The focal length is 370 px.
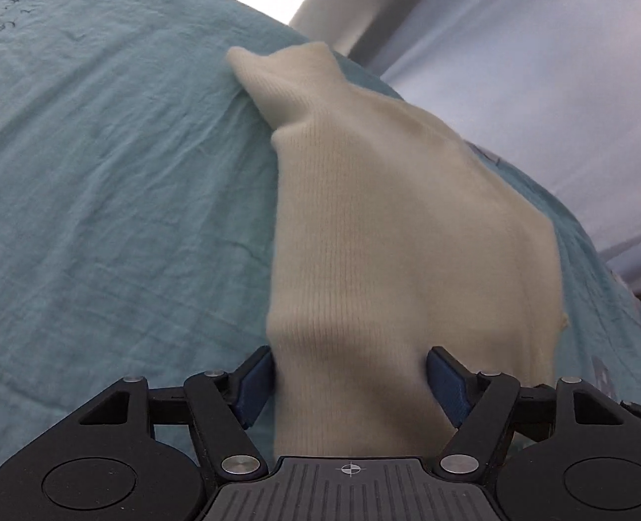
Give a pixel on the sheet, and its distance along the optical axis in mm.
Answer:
(100, 188), 158 mm

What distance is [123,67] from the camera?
0.201 meters

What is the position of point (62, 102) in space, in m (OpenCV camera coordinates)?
(-0.156, -0.094, 0.167)

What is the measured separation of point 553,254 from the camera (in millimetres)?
229

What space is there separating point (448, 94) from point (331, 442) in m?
0.461

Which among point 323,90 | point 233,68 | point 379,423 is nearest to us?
point 379,423

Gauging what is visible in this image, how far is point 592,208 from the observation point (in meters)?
0.526

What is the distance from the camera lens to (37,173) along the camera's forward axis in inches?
5.65

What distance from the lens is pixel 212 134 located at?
20.8 centimetres

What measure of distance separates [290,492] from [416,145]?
22.1cm

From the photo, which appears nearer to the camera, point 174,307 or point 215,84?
point 174,307

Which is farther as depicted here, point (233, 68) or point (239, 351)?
point (233, 68)

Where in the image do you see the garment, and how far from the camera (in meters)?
(388, 247), 0.150 meters

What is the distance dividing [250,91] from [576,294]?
0.383 m

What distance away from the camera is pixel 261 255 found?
184 mm

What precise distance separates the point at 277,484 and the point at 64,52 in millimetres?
285

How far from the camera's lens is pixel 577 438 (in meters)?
0.056

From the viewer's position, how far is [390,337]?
132 millimetres

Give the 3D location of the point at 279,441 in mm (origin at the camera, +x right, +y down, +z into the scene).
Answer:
(-17, 69, 130)
